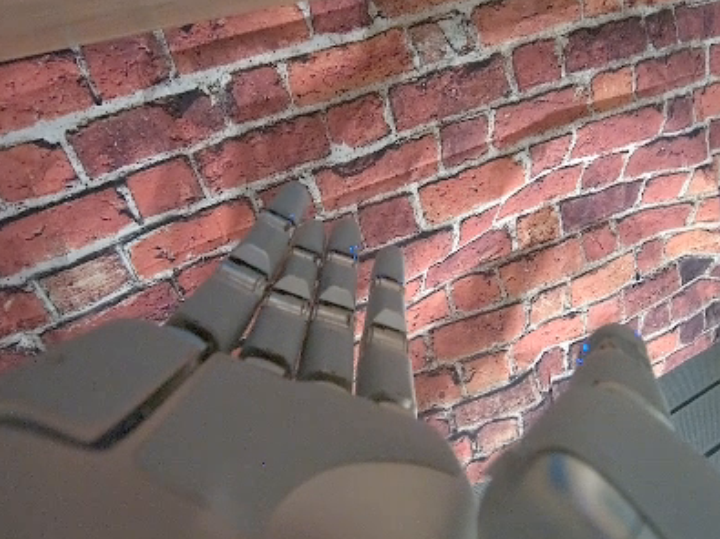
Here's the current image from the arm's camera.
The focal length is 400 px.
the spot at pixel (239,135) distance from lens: 579mm
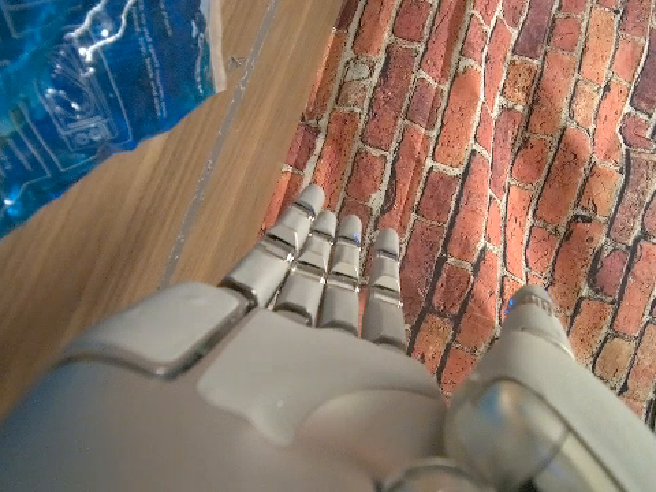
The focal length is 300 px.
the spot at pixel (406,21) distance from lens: 586mm
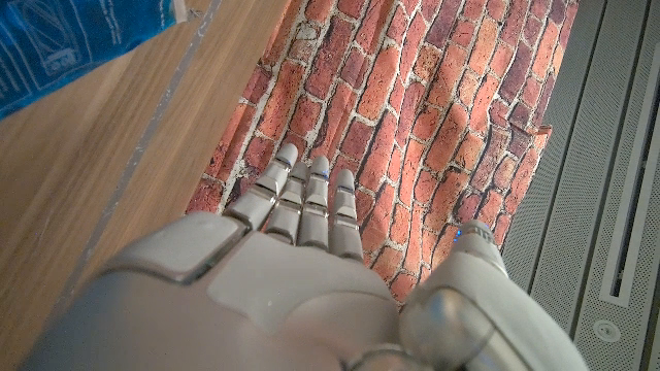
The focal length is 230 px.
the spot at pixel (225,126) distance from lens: 508mm
